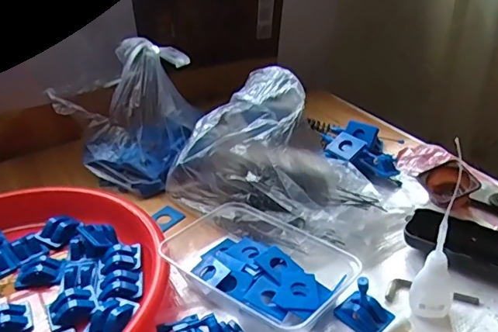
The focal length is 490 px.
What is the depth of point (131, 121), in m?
0.55
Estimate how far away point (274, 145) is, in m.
0.48
